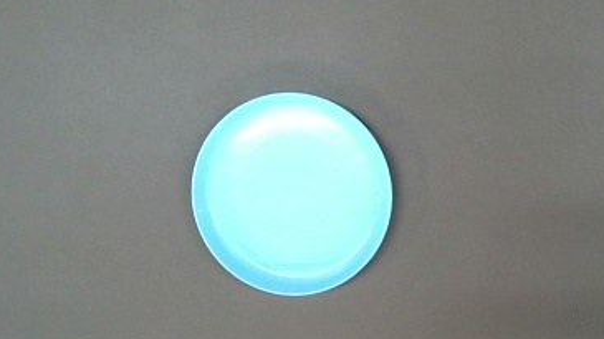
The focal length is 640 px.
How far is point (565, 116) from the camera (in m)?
0.575
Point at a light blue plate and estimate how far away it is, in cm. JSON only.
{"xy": [292, 186], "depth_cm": 59.4}
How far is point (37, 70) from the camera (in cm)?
59.2
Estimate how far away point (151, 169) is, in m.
0.604
